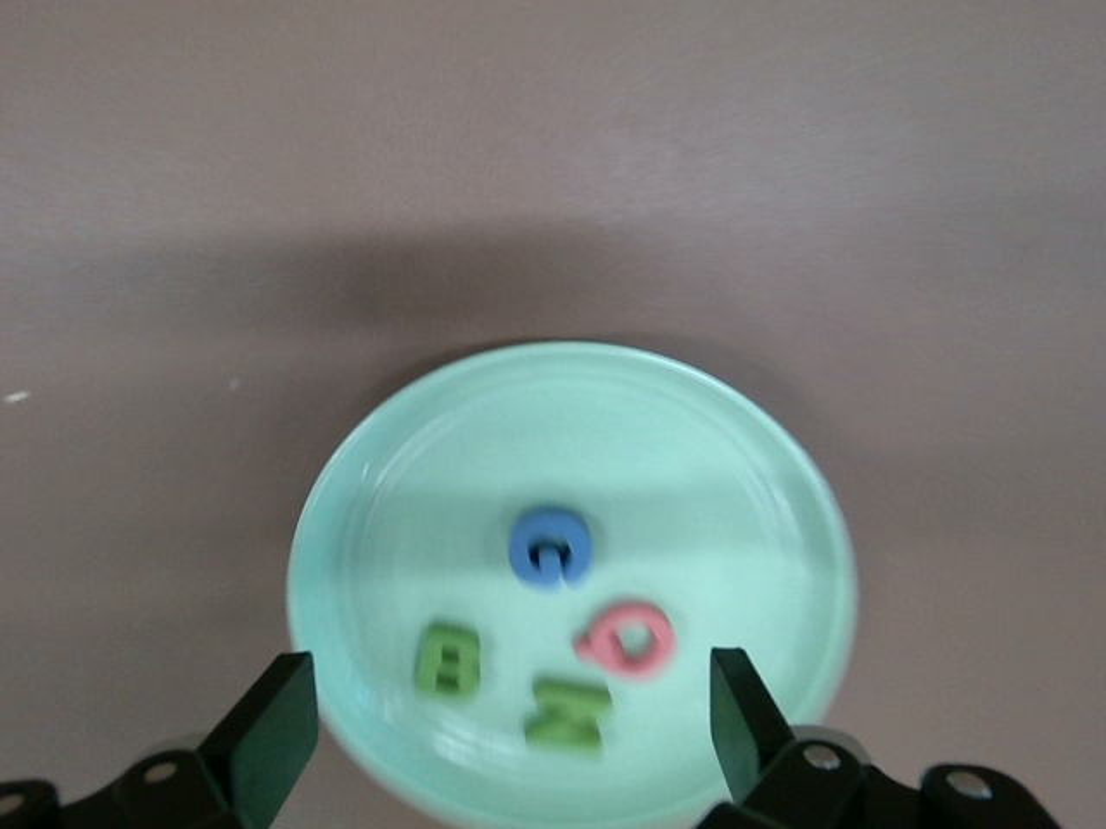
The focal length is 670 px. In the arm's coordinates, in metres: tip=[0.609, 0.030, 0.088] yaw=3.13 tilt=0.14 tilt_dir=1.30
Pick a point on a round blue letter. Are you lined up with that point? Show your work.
Round blue letter: at (552, 548)
Going straight down, the gripper lands at: (533, 520)
Offset right in the picture ≈ 0.006 m
Offset up in the picture ≈ -0.012 m
Picture right, in the arm's axes = (cos(yaw), sin(yaw)) = (cos(3.13), sin(3.13)) = (-1.000, 0.012)
Picture up, in the arm's axes = (-sin(yaw), cos(yaw)) = (-0.012, -1.000)
Move = offset right * picture right + offset up * picture up = 0.006 * (-1.000, 0.012) + (-0.012) * (-0.012, -1.000) = (-0.006, 0.012) m
New position = tip + move = (0.609, 0.030) + (-0.006, 0.012) = (0.603, 0.042) m
Length of the move = sqrt((-0.006)^2 + 0.012^2) = 0.013 m
Lined up (within 0.02 m)? 0.013 < 0.02, so yes
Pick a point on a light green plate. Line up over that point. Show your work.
Light green plate: at (726, 468)
Going straight down, the gripper lands at: (533, 520)
Offset right in the picture ≈ 0.070 m
Offset up in the picture ≈ 0.020 m
Picture right, in the arm's axes = (cos(yaw), sin(yaw)) = (cos(3.13), sin(3.13)) = (-1.000, 0.012)
Picture up, in the arm's axes = (-sin(yaw), cos(yaw)) = (-0.012, -1.000)
Move = offset right * picture right + offset up * picture up = 0.070 * (-1.000, 0.012) + 0.020 * (-0.012, -1.000) = (-0.070, -0.019) m
New position = tip + move = (0.609, 0.030) + (-0.070, -0.019) = (0.539, 0.011) m
Length of the move = sqrt((-0.070)^2 + (-0.019)^2) = 0.073 m
Lined up before moving (within 0.02 m)? 0.073 >= 0.02, so no
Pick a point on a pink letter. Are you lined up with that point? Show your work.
Pink letter: at (626, 639)
Going straight down, the gripper lands at: (533, 520)
Offset right in the picture ≈ 0.035 m
Offset up in the picture ≈ -0.053 m
Picture right, in the arm's axes = (cos(yaw), sin(yaw)) = (cos(3.13), sin(3.13)) = (-1.000, 0.012)
Picture up, in the arm's axes = (-sin(yaw), cos(yaw)) = (-0.012, -1.000)
Move = offset right * picture right + offset up * picture up = 0.035 * (-1.000, 0.012) + (-0.053) * (-0.012, -1.000) = (-0.034, 0.053) m
New position = tip + move = (0.609, 0.030) + (-0.034, 0.053) = (0.575, 0.083) m
Length of the move = sqrt((-0.034)^2 + 0.053^2) = 0.063 m
Lined up (within 0.02 m)? 0.063 >= 0.02, so no
